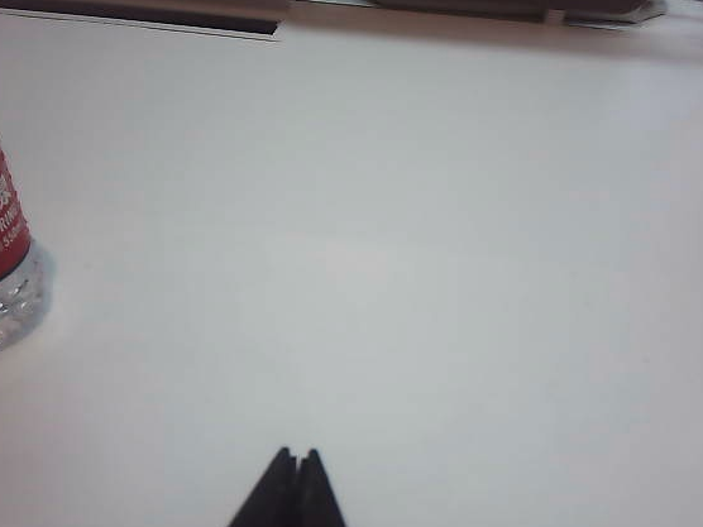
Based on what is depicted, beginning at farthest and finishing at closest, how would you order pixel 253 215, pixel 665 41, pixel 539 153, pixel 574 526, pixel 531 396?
1. pixel 665 41
2. pixel 539 153
3. pixel 253 215
4. pixel 531 396
5. pixel 574 526

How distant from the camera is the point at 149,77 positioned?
500 millimetres

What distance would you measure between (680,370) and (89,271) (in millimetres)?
293

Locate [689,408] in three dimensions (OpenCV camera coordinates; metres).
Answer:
(0.145, 0.062, 0.249)

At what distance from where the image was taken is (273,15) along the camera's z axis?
655 millimetres

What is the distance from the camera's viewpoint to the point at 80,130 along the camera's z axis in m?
0.419

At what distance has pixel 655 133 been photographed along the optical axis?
465 mm

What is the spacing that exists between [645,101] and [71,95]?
0.493 m

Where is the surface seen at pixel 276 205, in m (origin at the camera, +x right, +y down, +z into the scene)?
(-0.047, -0.036, 0.356)

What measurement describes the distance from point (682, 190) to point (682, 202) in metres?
0.019

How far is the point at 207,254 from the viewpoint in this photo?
1.033 ft

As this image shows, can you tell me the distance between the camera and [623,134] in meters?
0.460

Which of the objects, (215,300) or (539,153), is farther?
(539,153)

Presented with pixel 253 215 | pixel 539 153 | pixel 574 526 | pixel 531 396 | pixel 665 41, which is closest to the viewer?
pixel 574 526

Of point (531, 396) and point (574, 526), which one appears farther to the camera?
point (531, 396)

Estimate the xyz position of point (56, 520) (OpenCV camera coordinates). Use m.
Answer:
(-0.101, 0.087, 0.199)

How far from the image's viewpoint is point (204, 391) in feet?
0.800

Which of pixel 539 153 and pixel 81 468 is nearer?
pixel 81 468

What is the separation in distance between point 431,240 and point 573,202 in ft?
0.357

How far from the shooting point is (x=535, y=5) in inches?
26.52

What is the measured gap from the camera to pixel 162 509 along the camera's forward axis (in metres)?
0.204

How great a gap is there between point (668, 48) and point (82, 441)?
2.239ft

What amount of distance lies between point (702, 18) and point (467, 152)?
53.6cm
